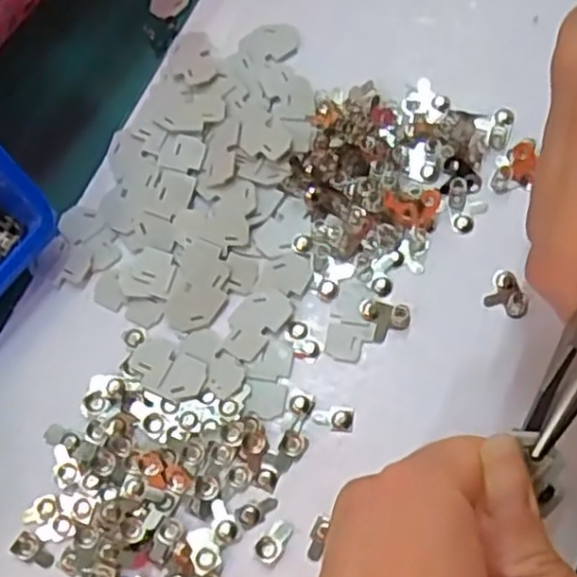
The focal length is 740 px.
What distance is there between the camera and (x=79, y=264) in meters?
0.267

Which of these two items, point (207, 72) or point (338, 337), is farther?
point (207, 72)

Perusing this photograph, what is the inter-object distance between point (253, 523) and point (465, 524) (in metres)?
0.115

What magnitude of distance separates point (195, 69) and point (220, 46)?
17 mm

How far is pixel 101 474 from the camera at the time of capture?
0.241 meters

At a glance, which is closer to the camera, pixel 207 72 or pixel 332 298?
pixel 332 298

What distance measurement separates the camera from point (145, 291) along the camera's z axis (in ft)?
0.851

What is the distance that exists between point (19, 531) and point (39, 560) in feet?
0.038

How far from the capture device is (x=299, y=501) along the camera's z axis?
0.777 feet

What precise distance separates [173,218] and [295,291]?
0.051 meters

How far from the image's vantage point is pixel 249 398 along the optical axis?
0.810 feet

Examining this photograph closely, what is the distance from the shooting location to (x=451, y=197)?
26.4 centimetres

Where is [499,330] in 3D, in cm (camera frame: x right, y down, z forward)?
(7.1, 1.4, 24.8)

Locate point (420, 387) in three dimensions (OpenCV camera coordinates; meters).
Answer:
(0.044, 0.033, 0.247)

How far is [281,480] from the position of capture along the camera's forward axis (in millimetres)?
239

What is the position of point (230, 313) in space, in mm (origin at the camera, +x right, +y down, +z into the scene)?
(-20, 9, 258)

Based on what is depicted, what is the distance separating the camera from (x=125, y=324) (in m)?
0.262

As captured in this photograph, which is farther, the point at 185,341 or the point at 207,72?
the point at 207,72

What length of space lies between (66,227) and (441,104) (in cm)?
14.4

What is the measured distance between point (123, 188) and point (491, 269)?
0.441 feet

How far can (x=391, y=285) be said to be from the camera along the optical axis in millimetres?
257
